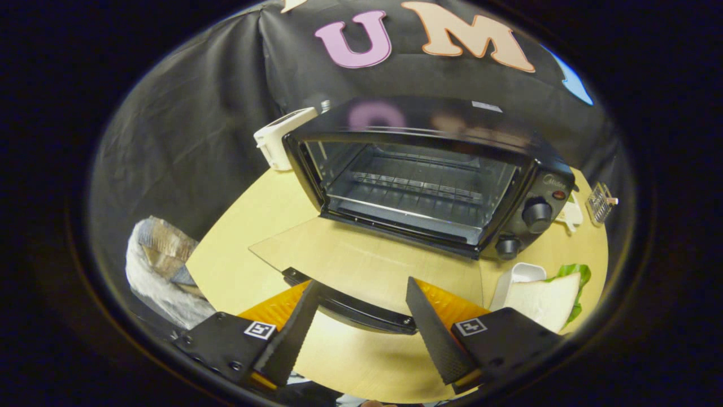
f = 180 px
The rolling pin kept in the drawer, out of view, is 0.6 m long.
<question>Depth estimate for the spot at (482, 292), please.</question>
<answer>20.4cm</answer>
<question>whats closer to the camera the spot at (429, 238) or the pale wooden table seen at (248, 238)</question>
<answer>the spot at (429, 238)</answer>
<question>distance from camera to the black toaster oven seen at (428, 174)?</question>
<answer>32.3cm</answer>
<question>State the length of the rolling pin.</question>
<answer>0.6 m</answer>
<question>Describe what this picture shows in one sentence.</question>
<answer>A two-fingered gripper is in front of an open black toaster oven on a pale table, with a white toaster behind it, bread and a green leaf to the right, and large coloured letters on a dark backdrop.</answer>
<question>From this vantage point, how far off is the spot at (456, 271)?</question>
<answer>23.4cm</answer>
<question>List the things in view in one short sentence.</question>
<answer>There is a black toaster oven, a white toaster, a pale table, a slice of bread, a green leaf, a small white dish, coloured letters, a dark backdrop and two gripper fingers.</answer>
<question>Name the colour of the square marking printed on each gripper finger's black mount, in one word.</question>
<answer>White</answer>
